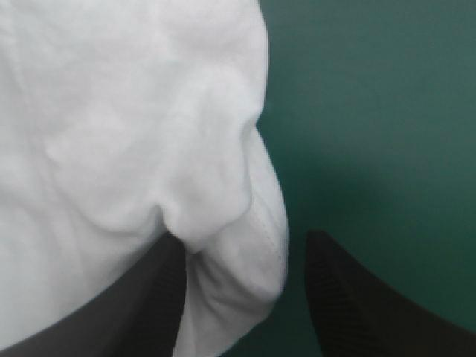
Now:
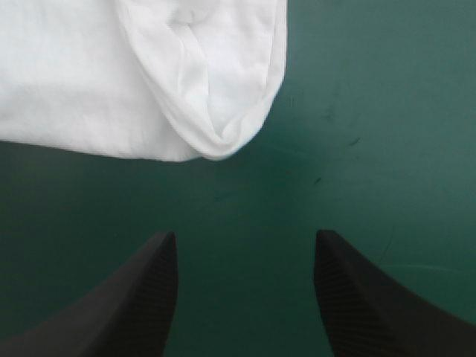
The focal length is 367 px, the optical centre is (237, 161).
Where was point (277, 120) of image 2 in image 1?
out of view
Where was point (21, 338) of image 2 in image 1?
on the gripper
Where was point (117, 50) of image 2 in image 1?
out of view
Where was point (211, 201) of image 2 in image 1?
out of view
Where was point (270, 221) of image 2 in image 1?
out of view
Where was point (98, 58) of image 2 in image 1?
out of view
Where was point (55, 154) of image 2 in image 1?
out of view
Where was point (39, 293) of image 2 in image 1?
out of view
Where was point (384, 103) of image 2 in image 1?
out of view
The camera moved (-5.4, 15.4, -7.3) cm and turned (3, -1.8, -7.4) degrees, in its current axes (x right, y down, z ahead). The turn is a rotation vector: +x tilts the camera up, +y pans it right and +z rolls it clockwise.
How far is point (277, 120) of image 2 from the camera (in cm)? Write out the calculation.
In image 1: out of view, so can't triangulate
Estimated depth ~ 22.6 cm
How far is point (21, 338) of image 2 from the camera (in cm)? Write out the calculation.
In image 1: it moves with the camera, so can't triangulate
Estimated depth ~ 6.5 cm
